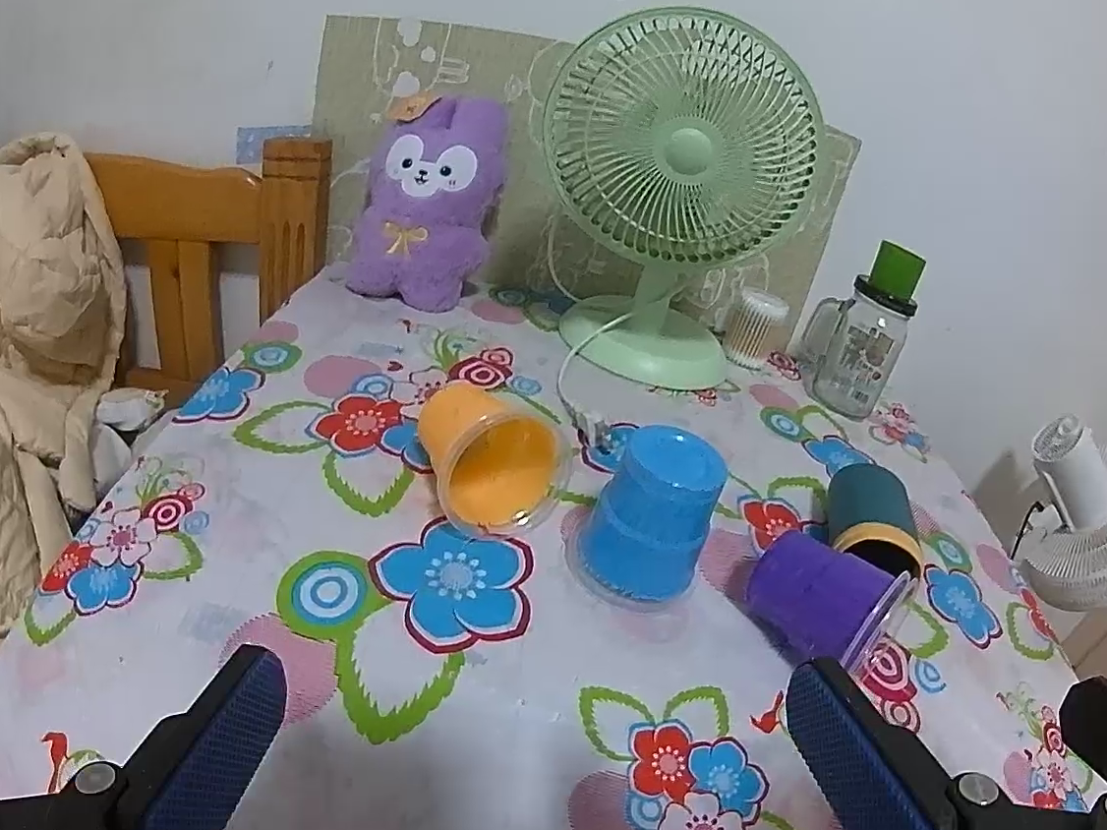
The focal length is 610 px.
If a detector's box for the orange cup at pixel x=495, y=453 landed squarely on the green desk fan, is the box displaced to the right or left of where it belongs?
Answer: right
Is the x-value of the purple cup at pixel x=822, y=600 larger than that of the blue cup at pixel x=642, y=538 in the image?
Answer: yes
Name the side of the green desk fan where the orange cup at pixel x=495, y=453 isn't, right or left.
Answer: right
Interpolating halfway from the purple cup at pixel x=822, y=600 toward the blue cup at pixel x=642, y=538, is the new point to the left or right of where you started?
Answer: left
